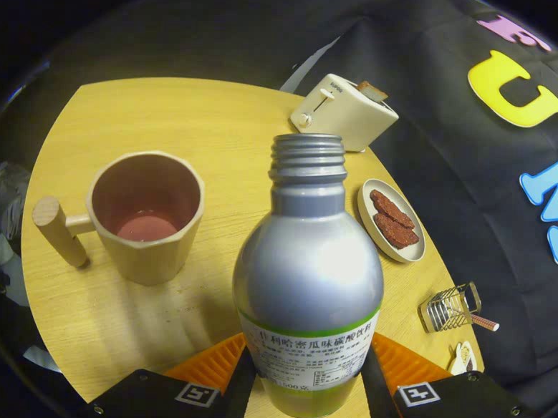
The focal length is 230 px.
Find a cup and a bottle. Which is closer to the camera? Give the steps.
Cup: pixel (146, 215), depth ≈ 21.8 cm
Bottle: pixel (308, 276), depth ≈ 7.4 cm
Compare the depths: 7.4 < 21.8
Closer: bottle
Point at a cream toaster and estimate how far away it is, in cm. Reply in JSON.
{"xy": [342, 112], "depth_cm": 39.9}
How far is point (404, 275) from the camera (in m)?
0.426
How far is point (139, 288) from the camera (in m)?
0.201
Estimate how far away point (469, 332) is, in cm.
46.6
